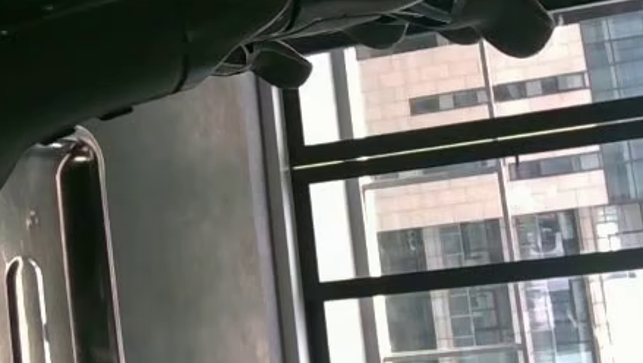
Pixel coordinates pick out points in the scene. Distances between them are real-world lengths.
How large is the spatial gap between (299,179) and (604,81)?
151.1 cm

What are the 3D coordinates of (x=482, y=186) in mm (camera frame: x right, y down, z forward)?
(755, 24, 2903)

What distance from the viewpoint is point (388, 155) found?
303.7 cm

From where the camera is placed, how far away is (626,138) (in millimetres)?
2697

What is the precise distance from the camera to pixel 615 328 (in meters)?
2.642

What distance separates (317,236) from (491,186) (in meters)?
0.879

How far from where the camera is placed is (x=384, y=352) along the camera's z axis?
297.6 centimetres

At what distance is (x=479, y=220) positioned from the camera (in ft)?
9.489

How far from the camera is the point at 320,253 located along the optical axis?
3.126 meters

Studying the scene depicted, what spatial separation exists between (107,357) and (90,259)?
0.056 metres

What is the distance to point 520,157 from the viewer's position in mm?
2854

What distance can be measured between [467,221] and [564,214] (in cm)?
43.5

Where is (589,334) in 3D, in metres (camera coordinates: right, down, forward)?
(1.170, 0.668, 2.677)

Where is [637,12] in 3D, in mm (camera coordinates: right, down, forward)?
(1427, -763, 2714)

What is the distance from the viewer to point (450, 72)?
2998mm

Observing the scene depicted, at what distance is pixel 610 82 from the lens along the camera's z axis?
8.965 ft

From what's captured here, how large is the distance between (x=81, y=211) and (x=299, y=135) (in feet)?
9.350
